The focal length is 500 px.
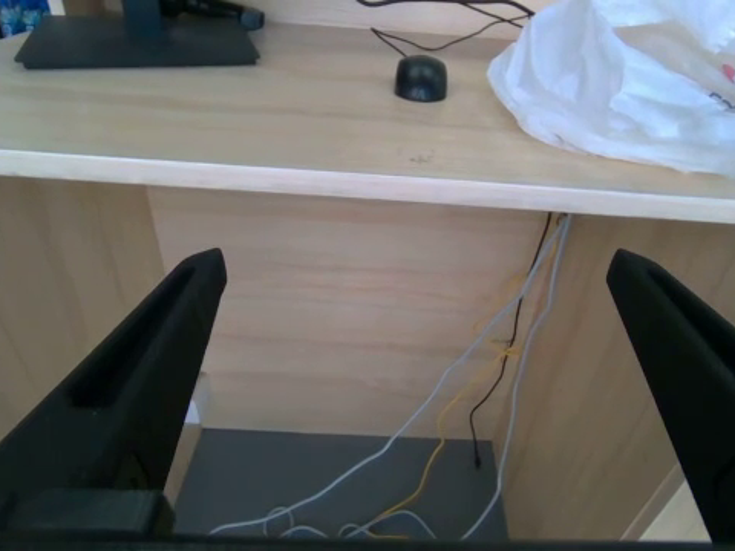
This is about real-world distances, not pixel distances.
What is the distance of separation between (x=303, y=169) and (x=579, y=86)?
0.667 ft

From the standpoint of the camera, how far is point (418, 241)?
88.8 cm

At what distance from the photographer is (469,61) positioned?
1.917ft

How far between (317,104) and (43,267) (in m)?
0.409

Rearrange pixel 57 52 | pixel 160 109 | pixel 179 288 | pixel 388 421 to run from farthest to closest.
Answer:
pixel 388 421, pixel 57 52, pixel 160 109, pixel 179 288

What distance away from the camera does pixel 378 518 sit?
42.98 inches

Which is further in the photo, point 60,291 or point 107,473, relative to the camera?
point 60,291

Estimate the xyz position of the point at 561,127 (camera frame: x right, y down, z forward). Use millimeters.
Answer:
(150, -115, 383)

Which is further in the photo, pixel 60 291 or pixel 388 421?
pixel 388 421

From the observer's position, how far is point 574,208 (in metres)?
0.361

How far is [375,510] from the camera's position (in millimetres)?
1101

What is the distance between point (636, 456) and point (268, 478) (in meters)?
0.815

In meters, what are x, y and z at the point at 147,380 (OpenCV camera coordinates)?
(-0.038, 0.018, 0.087)

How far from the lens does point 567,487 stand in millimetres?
807

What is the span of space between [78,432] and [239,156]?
1.012ft

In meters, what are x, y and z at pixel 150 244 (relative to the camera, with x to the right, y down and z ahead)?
(-0.378, -0.054, 0.878)

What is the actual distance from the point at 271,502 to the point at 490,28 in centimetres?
103.1

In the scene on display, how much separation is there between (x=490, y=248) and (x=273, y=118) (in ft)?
1.866

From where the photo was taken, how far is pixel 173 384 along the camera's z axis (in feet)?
0.321

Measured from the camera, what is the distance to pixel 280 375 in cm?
113.9

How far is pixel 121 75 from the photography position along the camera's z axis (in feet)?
1.590

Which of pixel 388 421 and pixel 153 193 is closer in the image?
pixel 153 193

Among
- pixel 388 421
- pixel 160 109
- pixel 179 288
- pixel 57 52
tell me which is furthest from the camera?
pixel 388 421
